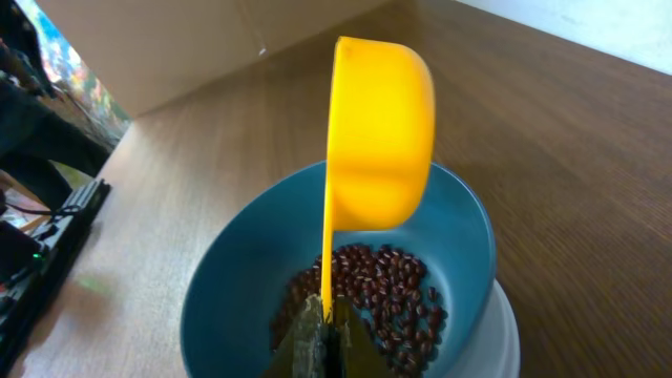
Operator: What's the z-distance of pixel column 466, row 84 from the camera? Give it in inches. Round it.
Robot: 18 in.
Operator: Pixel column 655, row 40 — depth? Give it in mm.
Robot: 337 mm.
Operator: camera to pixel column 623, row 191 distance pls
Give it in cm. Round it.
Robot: 26 cm.
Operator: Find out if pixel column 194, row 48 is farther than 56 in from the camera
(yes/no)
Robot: No.
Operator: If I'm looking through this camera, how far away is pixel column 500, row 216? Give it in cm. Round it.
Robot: 28 cm.
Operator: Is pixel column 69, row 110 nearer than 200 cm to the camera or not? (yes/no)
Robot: No.
